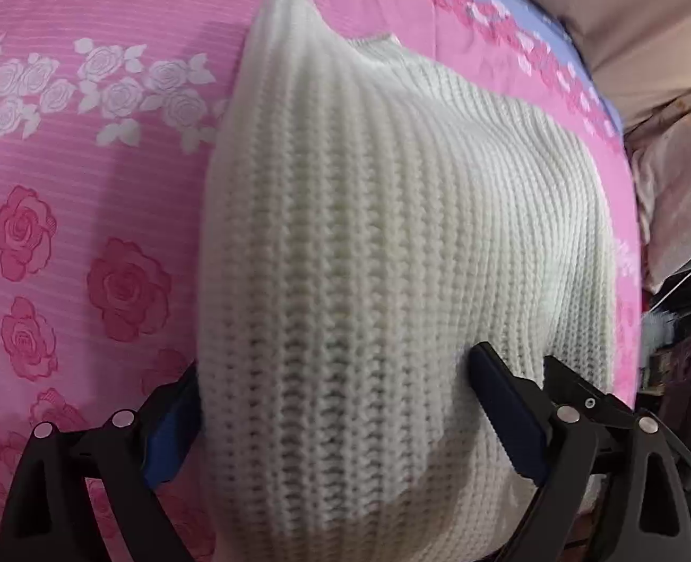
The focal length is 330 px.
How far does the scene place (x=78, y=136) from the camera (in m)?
0.10

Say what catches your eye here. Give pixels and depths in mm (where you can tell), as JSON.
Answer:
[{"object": "pink rose-print bedsheet", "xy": [52, 151]}, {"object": "cream knitted sweater", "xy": [397, 241], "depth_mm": 88}]

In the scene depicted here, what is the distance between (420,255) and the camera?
93mm

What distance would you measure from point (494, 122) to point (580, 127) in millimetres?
347

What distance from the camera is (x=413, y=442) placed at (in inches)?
3.44

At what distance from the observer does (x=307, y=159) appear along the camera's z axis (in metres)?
0.09

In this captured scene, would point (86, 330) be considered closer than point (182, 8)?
Yes

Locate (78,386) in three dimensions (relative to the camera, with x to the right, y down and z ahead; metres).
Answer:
(-0.103, 0.044, 0.091)

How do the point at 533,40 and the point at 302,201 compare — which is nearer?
the point at 302,201

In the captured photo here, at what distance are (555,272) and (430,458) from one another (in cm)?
10.8

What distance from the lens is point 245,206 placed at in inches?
3.30

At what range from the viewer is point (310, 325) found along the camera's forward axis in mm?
81

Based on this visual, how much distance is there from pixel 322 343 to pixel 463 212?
0.209 ft

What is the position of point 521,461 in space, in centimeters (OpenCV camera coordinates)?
(4.9, 5.1, 7.1)

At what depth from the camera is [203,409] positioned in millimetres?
89

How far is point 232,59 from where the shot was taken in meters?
0.13

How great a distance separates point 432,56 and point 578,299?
199mm

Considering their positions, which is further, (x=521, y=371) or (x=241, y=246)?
(x=521, y=371)
